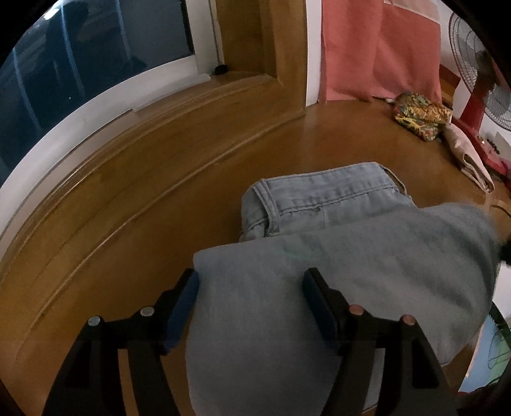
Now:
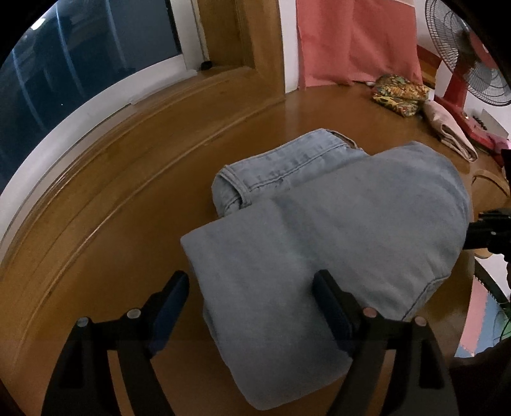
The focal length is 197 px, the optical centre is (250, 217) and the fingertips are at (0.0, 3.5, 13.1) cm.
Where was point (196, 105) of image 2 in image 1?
[208, 117]
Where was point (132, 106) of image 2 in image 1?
[134, 113]
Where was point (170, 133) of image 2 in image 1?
[176, 150]
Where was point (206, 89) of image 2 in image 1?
[221, 99]
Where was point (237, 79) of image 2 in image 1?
[255, 89]
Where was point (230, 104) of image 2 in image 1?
[246, 118]
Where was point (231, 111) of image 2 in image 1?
[246, 125]
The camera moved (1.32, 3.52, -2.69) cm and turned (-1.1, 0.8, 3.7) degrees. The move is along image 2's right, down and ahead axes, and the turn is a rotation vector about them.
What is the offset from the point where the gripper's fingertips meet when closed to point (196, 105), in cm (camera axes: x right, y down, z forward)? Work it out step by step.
Same point in image 1: (208, 117)
Lens distortion: too large to triangulate
Depth ≈ 22.7 cm
Right of the camera ≈ -7.3 cm
Down from the camera ≈ -15.1 cm
From the fingertips = (right, down, depth) − fingertips = (-7.3, -15.1, 22.7) − (0.0, 3.5, 13.1) = (-7.3, -18.6, 9.6) cm
Would the fingertips close on that exact spot? no
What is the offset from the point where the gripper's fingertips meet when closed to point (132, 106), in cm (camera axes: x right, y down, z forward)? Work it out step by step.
Same point in image 1: (134, 113)
Lens distortion: too large to triangulate
Depth ≈ 20.8 cm
Right of the camera ≈ -16.8 cm
Down from the camera ≈ -15.7 cm
From the fingertips = (right, down, depth) − fingertips = (-16.8, -15.7, 20.8) − (0.0, 3.5, 13.1) = (-16.8, -19.2, 7.7) cm
Would the fingertips close on that exact spot? no
